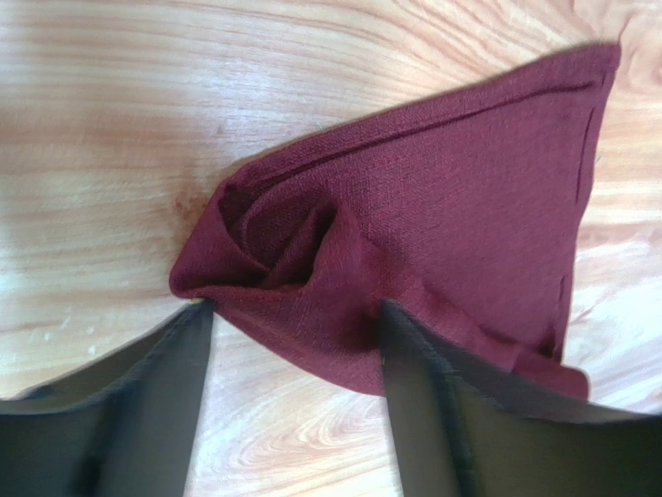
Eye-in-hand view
I need to know which is nearer the camera, the point at (148,357) or the point at (558,351). the point at (148,357)
What's farther from the viewpoint: the point at (660,337) or the point at (613,331)? the point at (660,337)
Between the point at (605,446) and the point at (133,353), what's closest to the camera? the point at (605,446)
